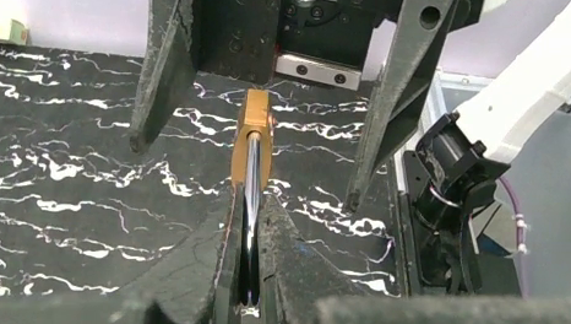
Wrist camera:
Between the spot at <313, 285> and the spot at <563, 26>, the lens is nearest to the spot at <313, 285>.
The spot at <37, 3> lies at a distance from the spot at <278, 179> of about 47cm.
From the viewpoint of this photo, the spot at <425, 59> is 23cm away.
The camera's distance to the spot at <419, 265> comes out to 62cm.
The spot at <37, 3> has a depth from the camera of 78cm.
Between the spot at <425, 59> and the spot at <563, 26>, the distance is 34cm.
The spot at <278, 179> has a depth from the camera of 68cm.
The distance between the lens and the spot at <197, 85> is 78cm.
